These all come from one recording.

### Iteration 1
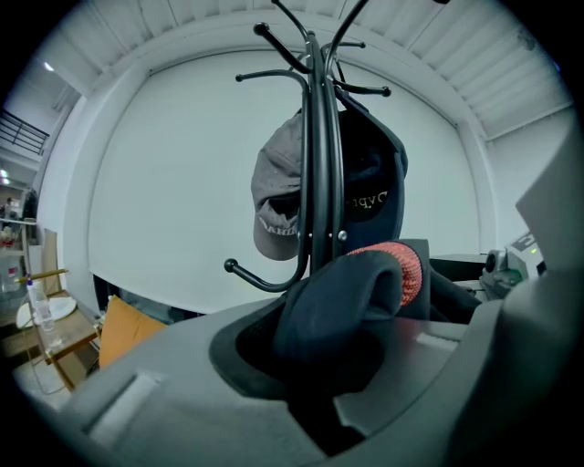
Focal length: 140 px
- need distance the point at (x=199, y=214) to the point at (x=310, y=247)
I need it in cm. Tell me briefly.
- The distance is about 51.8 centimeters.

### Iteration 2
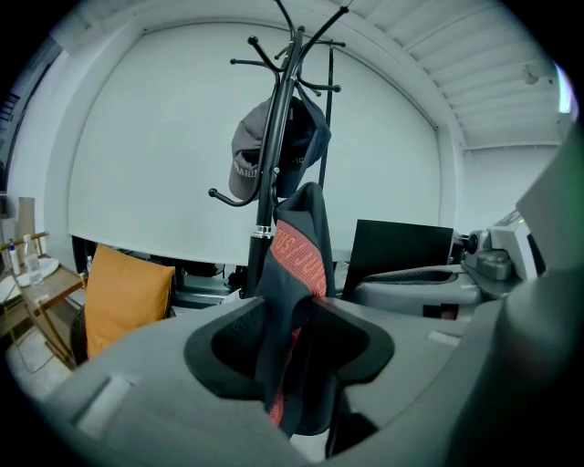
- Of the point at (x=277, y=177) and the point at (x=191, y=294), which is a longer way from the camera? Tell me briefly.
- The point at (x=191, y=294) is further.
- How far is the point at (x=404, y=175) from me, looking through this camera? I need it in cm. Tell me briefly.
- I'd estimate 91.9 centimeters.
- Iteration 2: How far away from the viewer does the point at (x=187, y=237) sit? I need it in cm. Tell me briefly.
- Depth: 54.3 centimeters.
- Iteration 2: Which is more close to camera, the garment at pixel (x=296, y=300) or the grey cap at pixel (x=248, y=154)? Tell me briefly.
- It looks like the garment is nearer.
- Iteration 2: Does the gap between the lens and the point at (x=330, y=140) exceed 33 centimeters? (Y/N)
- Y
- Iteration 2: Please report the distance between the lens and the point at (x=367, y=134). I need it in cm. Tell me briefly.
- The point at (x=367, y=134) sits about 76.1 centimeters away.
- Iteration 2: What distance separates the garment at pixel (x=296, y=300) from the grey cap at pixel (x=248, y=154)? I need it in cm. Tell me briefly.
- The distance is about 30.5 centimeters.
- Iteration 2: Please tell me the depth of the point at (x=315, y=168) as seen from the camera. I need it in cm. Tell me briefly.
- About 68.1 centimeters from the camera.
